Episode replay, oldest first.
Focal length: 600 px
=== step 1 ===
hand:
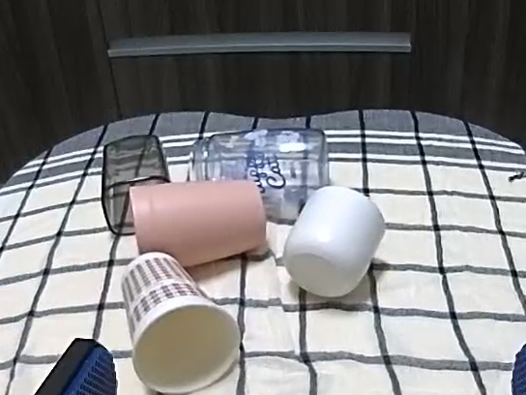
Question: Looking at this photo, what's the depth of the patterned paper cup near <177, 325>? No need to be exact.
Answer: 0.36 m.

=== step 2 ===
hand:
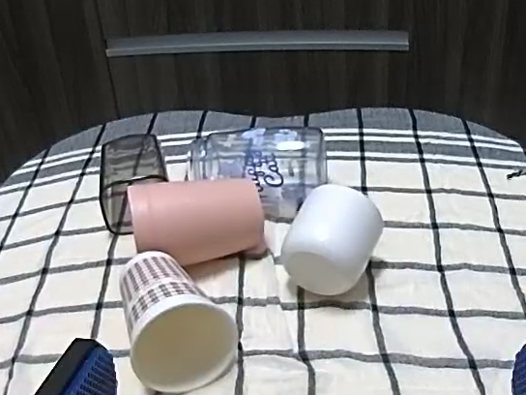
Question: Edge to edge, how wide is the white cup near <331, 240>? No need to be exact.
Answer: 0.06 m.

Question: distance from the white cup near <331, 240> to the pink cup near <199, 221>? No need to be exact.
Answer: 0.11 m.

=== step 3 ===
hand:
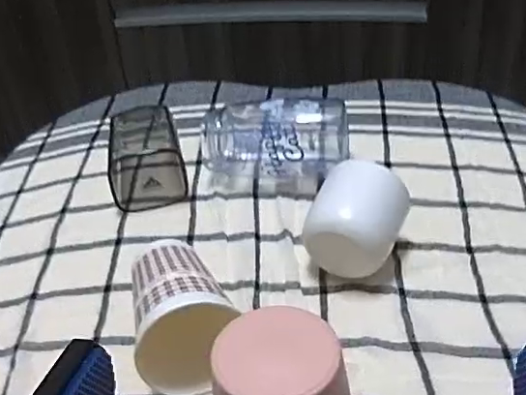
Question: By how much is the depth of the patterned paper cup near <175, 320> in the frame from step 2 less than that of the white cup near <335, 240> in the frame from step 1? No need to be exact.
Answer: 0.07 m.

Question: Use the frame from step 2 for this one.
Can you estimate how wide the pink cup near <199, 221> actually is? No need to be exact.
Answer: 0.07 m.

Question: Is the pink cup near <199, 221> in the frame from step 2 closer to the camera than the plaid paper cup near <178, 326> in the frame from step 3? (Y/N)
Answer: N.

